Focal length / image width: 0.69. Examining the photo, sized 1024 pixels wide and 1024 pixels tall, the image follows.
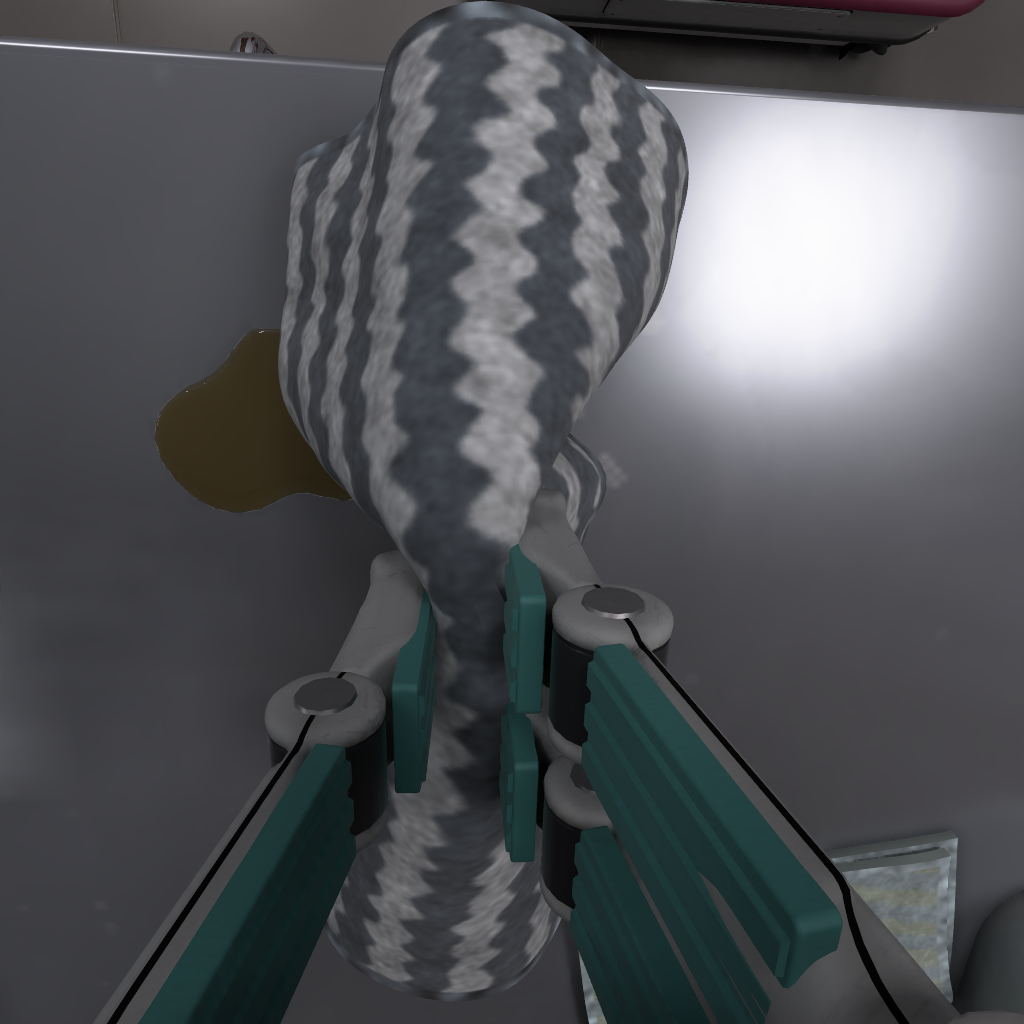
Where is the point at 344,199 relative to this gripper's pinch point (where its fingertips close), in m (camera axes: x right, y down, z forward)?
(-0.026, -0.085, 0.019)

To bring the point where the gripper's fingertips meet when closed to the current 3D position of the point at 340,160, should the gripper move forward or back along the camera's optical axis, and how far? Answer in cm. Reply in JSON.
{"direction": "forward", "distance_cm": 3.0}

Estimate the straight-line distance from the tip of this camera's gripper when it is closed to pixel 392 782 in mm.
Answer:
30

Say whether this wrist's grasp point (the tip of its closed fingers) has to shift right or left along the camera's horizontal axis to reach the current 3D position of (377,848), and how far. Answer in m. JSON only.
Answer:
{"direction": "left", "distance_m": 0.018}

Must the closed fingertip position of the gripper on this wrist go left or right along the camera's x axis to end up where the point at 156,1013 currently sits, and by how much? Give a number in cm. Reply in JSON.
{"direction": "left", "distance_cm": 1.9}

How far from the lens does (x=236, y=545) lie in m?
0.232

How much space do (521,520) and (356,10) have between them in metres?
1.033

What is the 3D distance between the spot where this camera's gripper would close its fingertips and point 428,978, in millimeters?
85

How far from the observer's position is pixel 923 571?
0.249m

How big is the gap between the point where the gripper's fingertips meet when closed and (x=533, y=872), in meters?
0.058

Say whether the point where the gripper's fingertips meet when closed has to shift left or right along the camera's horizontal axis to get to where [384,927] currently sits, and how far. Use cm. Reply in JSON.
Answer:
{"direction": "left", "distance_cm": 1.9}

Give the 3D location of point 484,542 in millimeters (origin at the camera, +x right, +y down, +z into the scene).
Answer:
(-4, 4, 105)

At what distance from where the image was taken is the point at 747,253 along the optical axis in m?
0.212

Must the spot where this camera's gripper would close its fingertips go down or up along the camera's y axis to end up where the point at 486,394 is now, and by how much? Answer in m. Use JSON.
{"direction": "up", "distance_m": 0.039}

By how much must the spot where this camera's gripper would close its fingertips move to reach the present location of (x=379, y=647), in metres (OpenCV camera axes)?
(-0.011, -0.002, -0.025)

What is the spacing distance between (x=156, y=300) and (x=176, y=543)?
75 millimetres

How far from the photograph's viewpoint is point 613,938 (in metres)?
0.079

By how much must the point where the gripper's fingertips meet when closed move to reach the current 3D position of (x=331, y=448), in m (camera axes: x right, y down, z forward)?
(-0.025, -0.033, 0.004)

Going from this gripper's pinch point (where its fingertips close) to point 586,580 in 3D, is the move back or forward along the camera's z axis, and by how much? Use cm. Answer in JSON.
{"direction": "back", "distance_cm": 3.0}

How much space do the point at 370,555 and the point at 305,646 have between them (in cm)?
4.1
